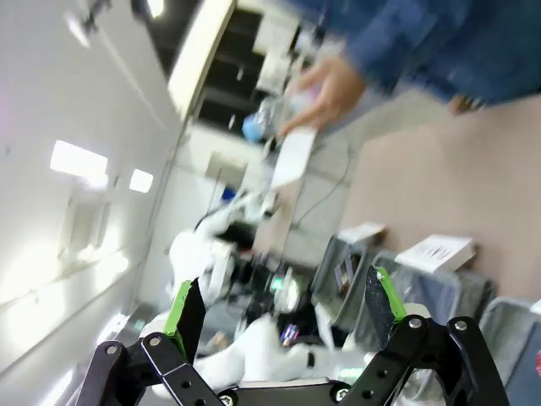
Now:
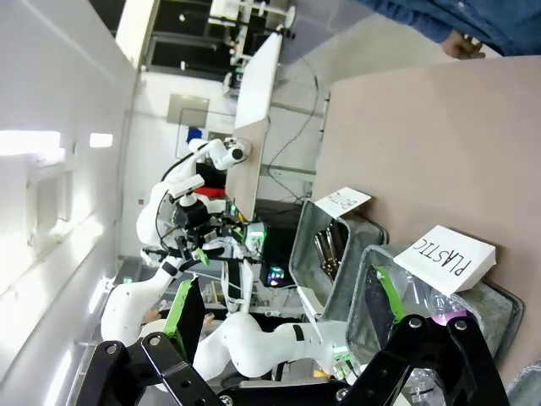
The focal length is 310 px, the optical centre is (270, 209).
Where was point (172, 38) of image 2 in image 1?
[219, 98]
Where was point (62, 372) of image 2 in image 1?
[62, 387]
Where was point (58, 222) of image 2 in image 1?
[89, 246]
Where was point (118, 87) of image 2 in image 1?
[164, 135]
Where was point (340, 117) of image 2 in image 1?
[365, 170]
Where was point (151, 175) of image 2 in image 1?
[181, 228]
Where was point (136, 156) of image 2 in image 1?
[170, 204]
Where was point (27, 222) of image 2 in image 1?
[61, 236]
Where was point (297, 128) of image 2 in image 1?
[329, 194]
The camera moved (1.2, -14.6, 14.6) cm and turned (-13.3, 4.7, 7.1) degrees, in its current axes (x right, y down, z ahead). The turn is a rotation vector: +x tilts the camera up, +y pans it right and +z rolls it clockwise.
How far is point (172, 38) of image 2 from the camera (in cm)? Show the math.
Match in image 1: (219, 98)
Lens distortion: too large to triangulate
Estimated depth ~ 506.7 cm
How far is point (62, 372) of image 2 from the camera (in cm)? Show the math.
Match in image 1: (62, 387)
Lens distortion: too large to triangulate
Estimated depth ~ 249.5 cm
